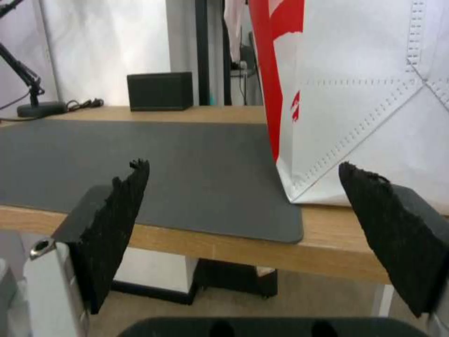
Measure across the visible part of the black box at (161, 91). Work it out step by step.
True span ~ 22.5 cm
Edge pixels: (128, 93), (192, 90)
Span in the image = sqrt((192 - 128)**2 + (93 - 90)**2) = 64 px
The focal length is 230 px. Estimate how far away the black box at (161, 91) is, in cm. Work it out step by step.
Distance = focal length * true span / span in the image = 230 * 22.5 / 64 = 80.9 cm
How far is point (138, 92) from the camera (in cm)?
79.3
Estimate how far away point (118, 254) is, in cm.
9.4
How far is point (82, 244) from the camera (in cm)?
7.4
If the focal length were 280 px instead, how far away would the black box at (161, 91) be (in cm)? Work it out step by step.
Distance = focal length * true span / span in the image = 280 * 22.5 / 64 = 98.4 cm
